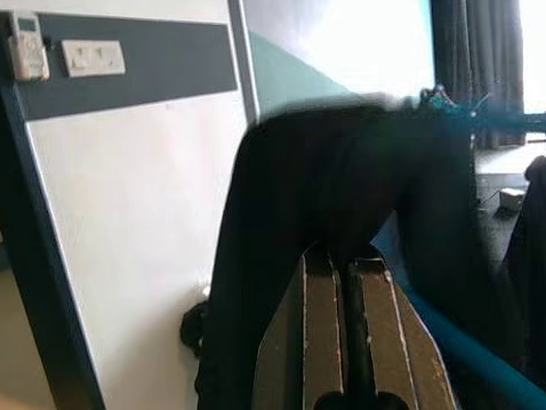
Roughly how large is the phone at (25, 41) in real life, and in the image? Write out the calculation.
True span ≈ 12.5 cm
Opposite edges: (21, 11), (32, 79)
Apparent span = sqrt((32 - 21)^2 + (79 - 11)^2) = 69 px
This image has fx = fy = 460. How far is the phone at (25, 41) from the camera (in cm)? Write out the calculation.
Depth = focal length * true span / apparent span = 460 * 12.5 / 69 = 83.3 cm
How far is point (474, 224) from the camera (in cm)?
11.7
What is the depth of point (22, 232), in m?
0.950
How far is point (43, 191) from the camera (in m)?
0.906
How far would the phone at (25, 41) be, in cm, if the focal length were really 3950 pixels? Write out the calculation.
Depth = focal length * true span / apparent span = 3950 * 12.5 / 69 = 715.6 cm
